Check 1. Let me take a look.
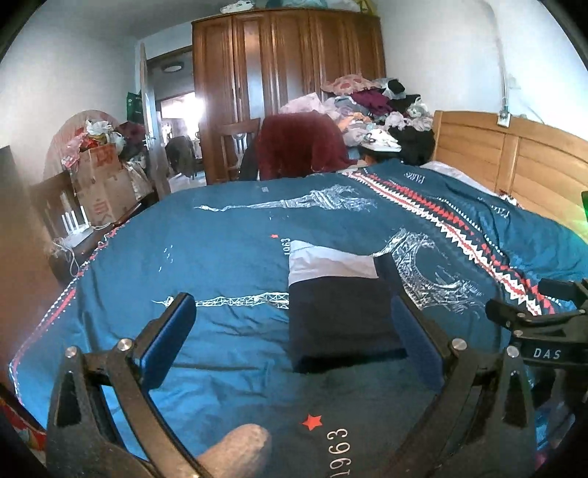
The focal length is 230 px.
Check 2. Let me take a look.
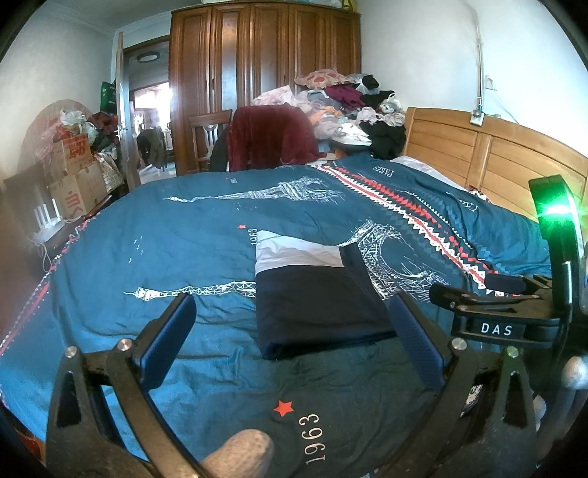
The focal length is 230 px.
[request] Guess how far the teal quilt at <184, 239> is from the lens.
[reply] Looks like 0.664 m.
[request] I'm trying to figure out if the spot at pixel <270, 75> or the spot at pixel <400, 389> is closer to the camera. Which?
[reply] The spot at pixel <400, 389> is nearer the lens.
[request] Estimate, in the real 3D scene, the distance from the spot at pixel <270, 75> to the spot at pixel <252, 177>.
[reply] Around 1.319 m.
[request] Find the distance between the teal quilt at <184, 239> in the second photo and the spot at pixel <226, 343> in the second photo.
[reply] Around 0.412 m, point to point.
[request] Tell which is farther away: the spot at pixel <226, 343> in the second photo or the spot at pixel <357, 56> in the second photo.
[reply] It's the spot at pixel <357, 56> in the second photo.
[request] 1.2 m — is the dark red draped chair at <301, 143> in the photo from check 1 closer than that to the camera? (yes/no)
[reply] No
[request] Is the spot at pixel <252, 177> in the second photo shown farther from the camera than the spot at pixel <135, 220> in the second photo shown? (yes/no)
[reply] Yes
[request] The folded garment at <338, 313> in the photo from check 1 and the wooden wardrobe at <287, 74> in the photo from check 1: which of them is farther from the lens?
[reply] The farther one is the wooden wardrobe.
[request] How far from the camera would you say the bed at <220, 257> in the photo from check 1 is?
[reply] That's 0.654 m.
